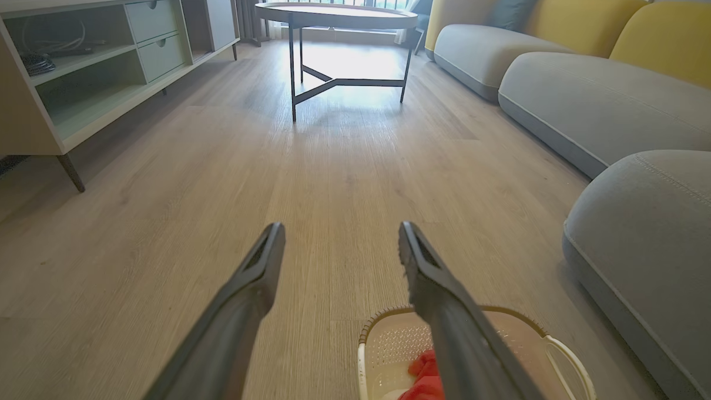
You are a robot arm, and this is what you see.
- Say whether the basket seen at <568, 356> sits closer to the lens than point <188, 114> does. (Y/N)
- Y
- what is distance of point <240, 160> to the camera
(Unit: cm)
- 109.4 centimetres
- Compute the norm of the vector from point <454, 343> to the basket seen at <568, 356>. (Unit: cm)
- 45.4 centimetres
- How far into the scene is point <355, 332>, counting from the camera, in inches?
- 23.0 inches
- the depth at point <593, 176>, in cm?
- 110.4 centimetres
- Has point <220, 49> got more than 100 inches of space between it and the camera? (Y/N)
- N
